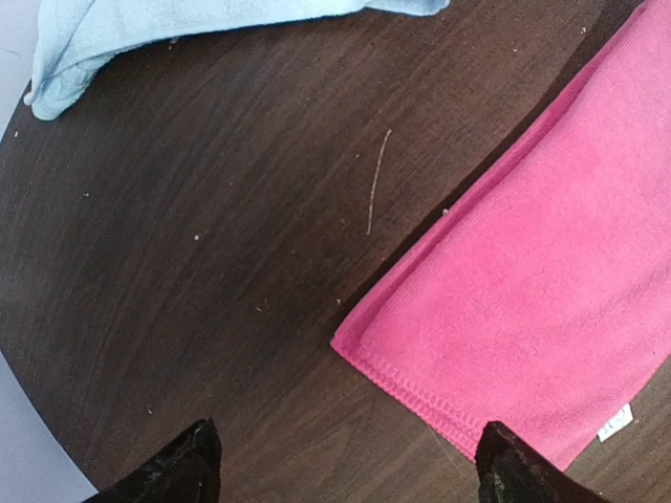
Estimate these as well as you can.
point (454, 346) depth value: 16.0 cm.
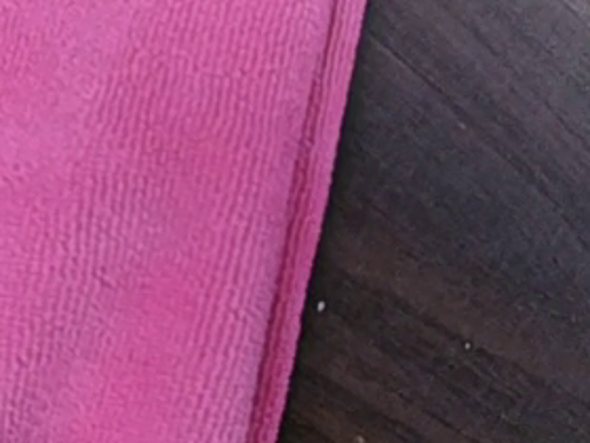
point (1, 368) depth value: 8.6 cm.
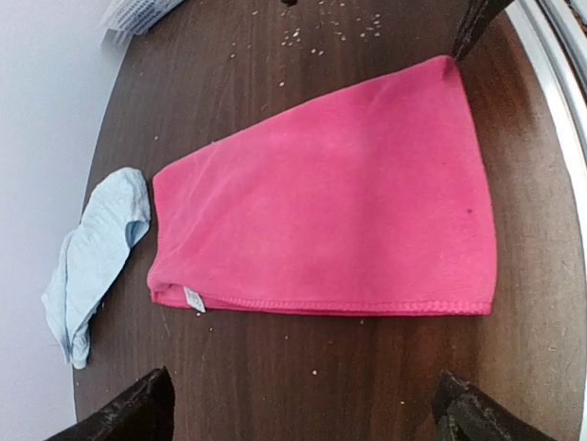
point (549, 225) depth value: 13.2 cm.
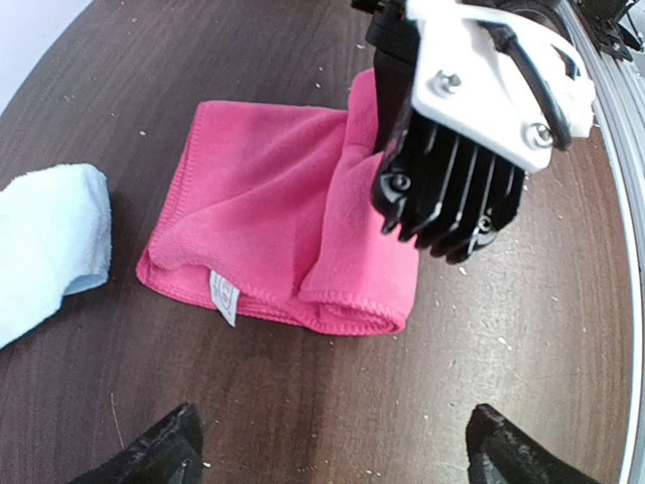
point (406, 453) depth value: 16.6 cm.
